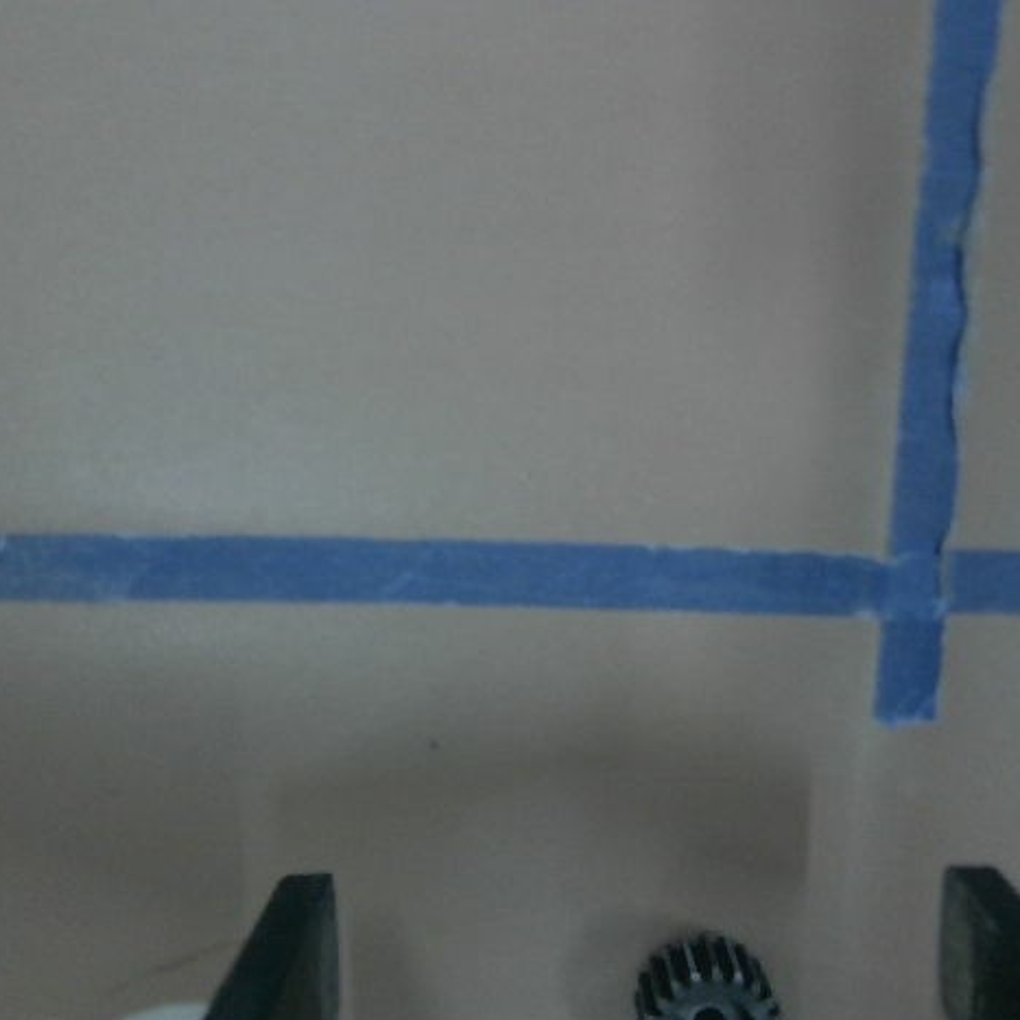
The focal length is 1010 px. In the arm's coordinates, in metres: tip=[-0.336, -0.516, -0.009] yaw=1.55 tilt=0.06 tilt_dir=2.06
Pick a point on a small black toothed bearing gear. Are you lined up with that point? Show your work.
Small black toothed bearing gear: pixel (706, 994)
Spot straight below the gripper: (632, 891)
Offset right in the image ≈ 0.010 m
Offset up in the image ≈ -0.013 m
Image right, in the arm's axes = (cos(yaw), sin(yaw)) = (cos(1.55), sin(1.55)) = (0.021, 1.000)
Image up, in the arm's axes = (-sin(yaw), cos(yaw)) = (-1.000, 0.021)
Move = offset right · image right + offset up · image up = 0.010 · (0.021, 1.000) + (-0.013) · (-1.000, 0.021) = (0.013, 0.010) m
Target = tip + move = (-0.336, -0.516) + (0.013, 0.010) = (-0.323, -0.506) m
Distance to move = √(0.013² + 0.010²) = 0.016 m
Lined up (within 0.02 m)? 0.016 < 0.02, so yes
